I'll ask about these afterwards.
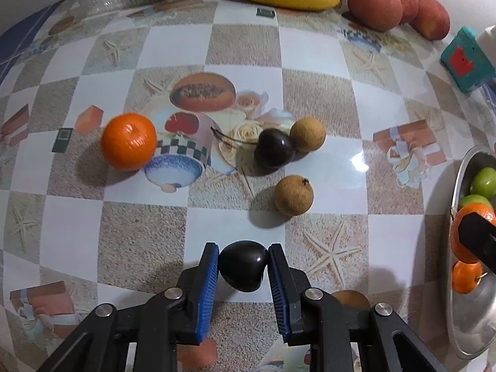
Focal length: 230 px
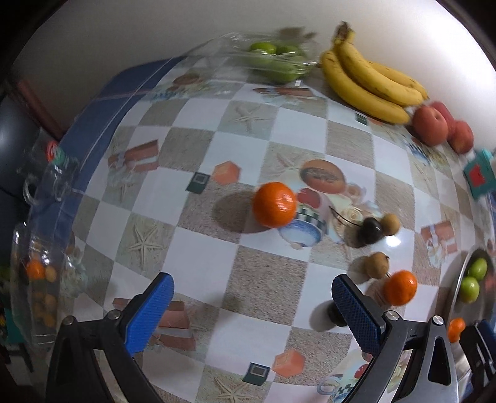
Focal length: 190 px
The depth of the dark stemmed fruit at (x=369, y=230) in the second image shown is 0.16 metres.
